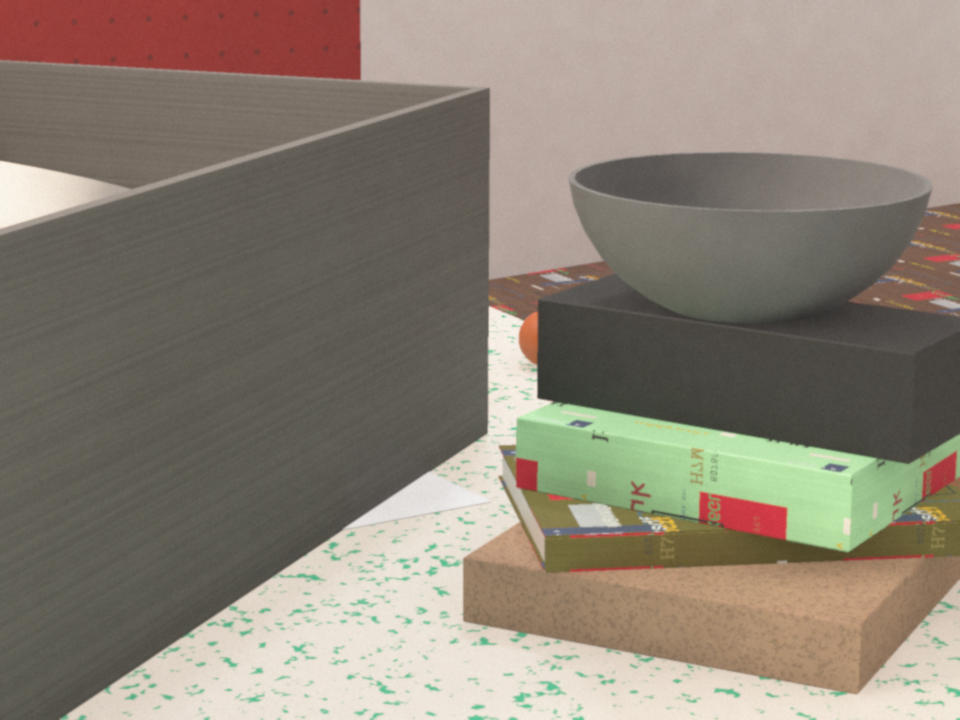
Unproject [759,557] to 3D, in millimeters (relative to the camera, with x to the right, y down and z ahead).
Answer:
(135, 95, 1077)

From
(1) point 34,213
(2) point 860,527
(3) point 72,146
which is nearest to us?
(2) point 860,527

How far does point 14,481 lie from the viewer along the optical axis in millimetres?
927

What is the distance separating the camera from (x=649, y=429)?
1104 mm

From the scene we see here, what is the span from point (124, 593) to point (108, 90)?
0.533 m

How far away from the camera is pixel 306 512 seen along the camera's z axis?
3.896 ft

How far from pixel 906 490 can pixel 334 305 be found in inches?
12.51

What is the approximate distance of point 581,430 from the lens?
110.5 centimetres

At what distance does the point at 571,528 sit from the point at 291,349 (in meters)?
0.184

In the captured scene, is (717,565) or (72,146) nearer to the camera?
(717,565)

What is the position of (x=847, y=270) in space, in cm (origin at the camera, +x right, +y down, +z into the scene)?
(17.4, -4.2, 105.7)

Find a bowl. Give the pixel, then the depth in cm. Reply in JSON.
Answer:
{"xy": [748, 245], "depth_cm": 103.5}

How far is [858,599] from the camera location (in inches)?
40.60

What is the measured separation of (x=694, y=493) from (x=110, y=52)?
94.1cm

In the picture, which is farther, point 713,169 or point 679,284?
point 713,169

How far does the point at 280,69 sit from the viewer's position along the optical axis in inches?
76.21

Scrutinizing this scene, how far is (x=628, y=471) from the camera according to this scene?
1.095 metres

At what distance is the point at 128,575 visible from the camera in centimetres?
102.1
